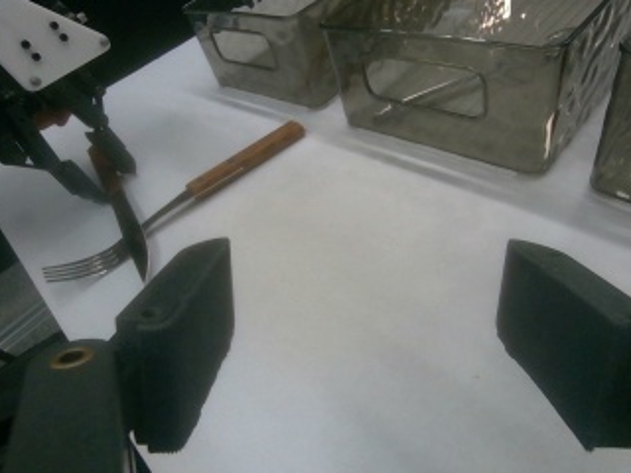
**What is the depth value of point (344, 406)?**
approximately 18.0 centimeters

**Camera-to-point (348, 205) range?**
approximately 26.5 centimeters

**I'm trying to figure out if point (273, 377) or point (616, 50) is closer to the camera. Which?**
point (273, 377)

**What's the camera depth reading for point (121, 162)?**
approximately 34.9 centimeters

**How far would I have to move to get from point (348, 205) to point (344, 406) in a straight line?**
approximately 12.5 centimeters

